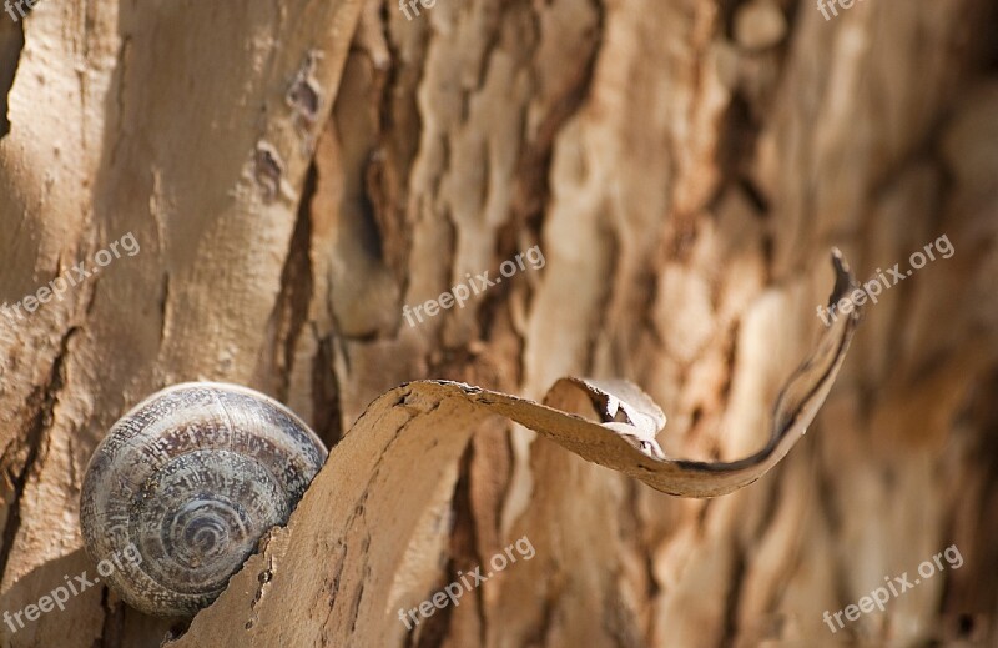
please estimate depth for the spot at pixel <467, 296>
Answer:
19.9 centimeters
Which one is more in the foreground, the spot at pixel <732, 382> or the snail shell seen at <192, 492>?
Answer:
The snail shell seen at <192, 492>
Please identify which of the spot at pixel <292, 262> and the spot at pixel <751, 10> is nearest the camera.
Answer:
The spot at pixel <292, 262>
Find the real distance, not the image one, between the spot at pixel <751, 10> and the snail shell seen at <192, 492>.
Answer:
11.3 centimeters
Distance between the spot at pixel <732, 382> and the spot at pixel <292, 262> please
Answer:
7.6 centimeters
